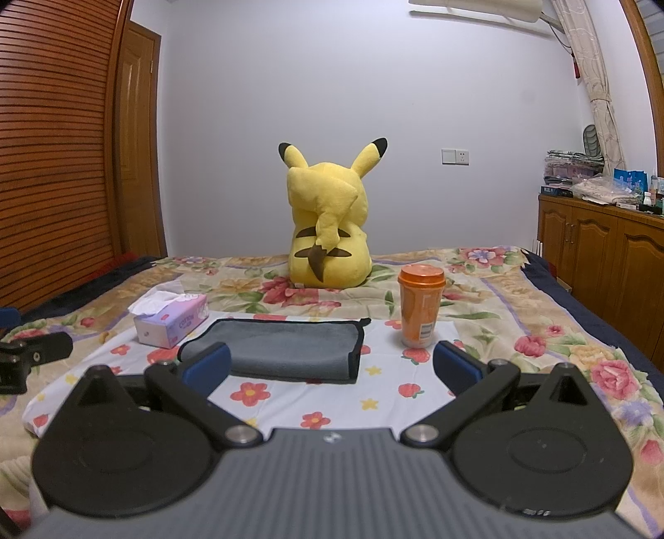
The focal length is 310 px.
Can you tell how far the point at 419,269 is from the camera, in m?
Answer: approx. 0.498 m
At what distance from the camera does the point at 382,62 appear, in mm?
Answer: approx. 1517 mm
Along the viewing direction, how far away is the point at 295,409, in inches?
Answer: approx. 14.6 in
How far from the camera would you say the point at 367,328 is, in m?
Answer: approx. 0.590 m
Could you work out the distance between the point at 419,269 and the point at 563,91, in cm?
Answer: approx. 203.3 cm
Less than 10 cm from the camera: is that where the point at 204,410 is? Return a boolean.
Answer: true
